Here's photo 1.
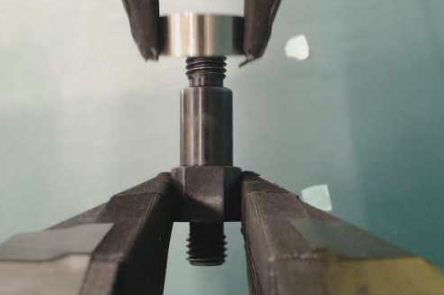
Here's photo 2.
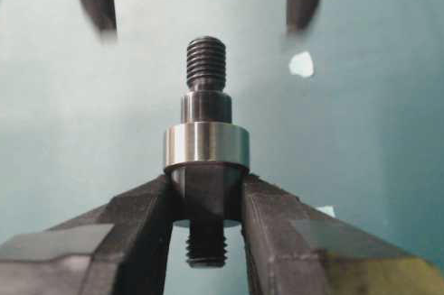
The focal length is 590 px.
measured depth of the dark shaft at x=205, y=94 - 6.3 inches
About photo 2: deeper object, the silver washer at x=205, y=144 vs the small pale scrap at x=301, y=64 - the small pale scrap
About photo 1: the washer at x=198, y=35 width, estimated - 0.4 inches
